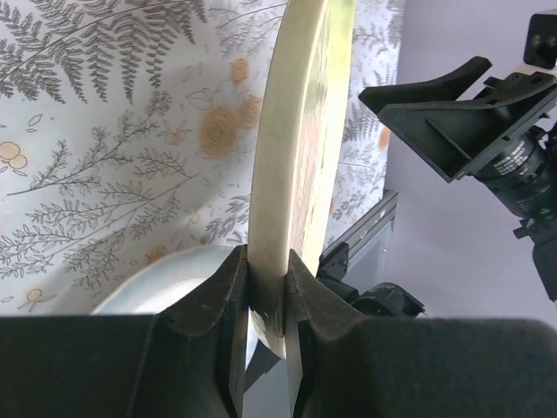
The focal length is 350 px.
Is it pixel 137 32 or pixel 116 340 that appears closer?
pixel 116 340

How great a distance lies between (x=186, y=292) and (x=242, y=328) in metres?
0.224

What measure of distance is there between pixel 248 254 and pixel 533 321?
0.087m

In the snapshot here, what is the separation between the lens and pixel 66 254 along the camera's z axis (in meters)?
0.229

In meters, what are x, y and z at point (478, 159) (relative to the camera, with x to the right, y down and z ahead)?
(0.159, -0.039, 0.282)

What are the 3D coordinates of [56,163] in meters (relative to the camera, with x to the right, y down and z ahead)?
(-0.135, -0.027, 0.208)

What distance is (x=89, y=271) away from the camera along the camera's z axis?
0.245 meters

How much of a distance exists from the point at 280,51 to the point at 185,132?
186 millimetres

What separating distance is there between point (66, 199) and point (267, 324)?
0.552ft

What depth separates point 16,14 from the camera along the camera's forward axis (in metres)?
0.174

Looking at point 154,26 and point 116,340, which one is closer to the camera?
point 116,340

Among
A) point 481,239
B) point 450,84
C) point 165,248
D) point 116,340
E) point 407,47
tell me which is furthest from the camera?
point 481,239

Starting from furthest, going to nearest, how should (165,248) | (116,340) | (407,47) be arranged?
(407,47)
(165,248)
(116,340)

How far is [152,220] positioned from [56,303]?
8.7cm

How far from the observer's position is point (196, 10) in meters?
0.252

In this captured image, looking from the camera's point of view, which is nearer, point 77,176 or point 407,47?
point 77,176

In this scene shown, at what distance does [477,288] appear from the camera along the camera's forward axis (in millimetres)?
673

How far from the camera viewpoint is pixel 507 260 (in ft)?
2.021

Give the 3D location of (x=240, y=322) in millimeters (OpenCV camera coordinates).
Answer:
(-10, 30, 94)

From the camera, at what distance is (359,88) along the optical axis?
472 millimetres

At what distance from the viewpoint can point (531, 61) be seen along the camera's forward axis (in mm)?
311

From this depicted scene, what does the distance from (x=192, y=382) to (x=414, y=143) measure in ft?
0.901

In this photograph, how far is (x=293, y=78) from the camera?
10.2 cm
